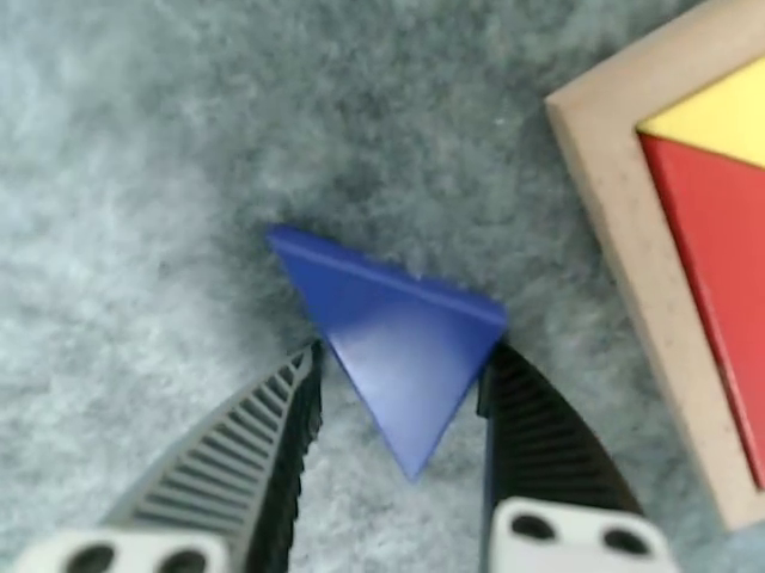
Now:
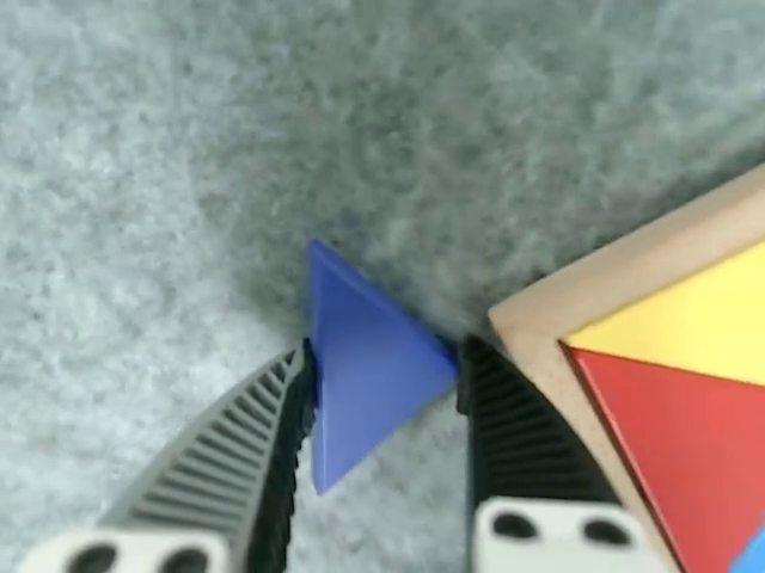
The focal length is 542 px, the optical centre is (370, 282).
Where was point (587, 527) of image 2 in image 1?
on the gripper
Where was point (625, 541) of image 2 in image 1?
on the gripper
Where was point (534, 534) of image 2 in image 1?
on the gripper
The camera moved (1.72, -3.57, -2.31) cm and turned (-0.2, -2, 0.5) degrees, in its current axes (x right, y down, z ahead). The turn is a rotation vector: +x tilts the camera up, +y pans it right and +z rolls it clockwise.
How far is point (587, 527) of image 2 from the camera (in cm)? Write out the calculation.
Match in image 1: it moves with the camera, so can't triangulate
Depth ≈ 7.4 cm
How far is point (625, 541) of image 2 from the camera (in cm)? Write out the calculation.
Match in image 1: it moves with the camera, so can't triangulate
Depth ≈ 7.3 cm
